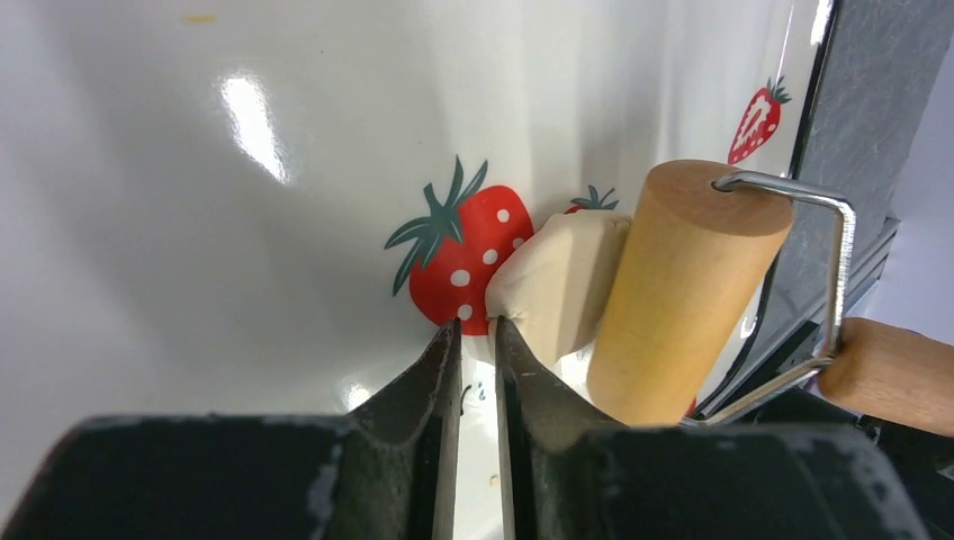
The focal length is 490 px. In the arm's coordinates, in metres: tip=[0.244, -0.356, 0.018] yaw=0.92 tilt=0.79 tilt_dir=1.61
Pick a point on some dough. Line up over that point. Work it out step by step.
Dough: at (548, 289)
Going straight down, the gripper lands at: (462, 322)
Gap right in the image ≈ 0.024 m
Gap up in the image ≈ 0.010 m
Image right, in the arm's axes = (cos(yaw), sin(yaw)) = (cos(0.92), sin(0.92)) = (0.606, 0.796)
Image up, in the arm's axes = (-sin(yaw), cos(yaw)) = (-0.796, 0.606)
Move = gap right · image right + gap up · image up = 0.024 · (0.606, 0.796) + 0.010 · (-0.796, 0.606) = (0.007, 0.025) m
Target = tip + move = (0.244, -0.356) + (0.007, 0.025) = (0.251, -0.331) m
Length of the move = √(0.007² + 0.025²) = 0.026 m
Lined up before the move (within 0.02 m)? 0.026 ≥ 0.02, so no
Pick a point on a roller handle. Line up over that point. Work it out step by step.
Roller handle: at (885, 379)
Going straight down, the gripper lands at: (462, 322)
Gap right in the image ≈ 0.085 m
Gap up in the image ≈ -0.008 m
Image right, in the arm's axes = (cos(yaw), sin(yaw)) = (cos(0.92), sin(0.92)) = (0.606, 0.796)
Image up, in the arm's axes = (-sin(yaw), cos(yaw)) = (-0.796, 0.606)
Move = gap right · image right + gap up · image up = 0.085 · (0.606, 0.796) + (-0.008) · (-0.796, 0.606) = (0.058, 0.063) m
Target = tip + move = (0.244, -0.356) + (0.058, 0.063) = (0.302, -0.293) m
Length of the move = √(0.058² + 0.063²) = 0.086 m
Lined up before the move (within 0.02 m)? 0.086 ≥ 0.02, so no
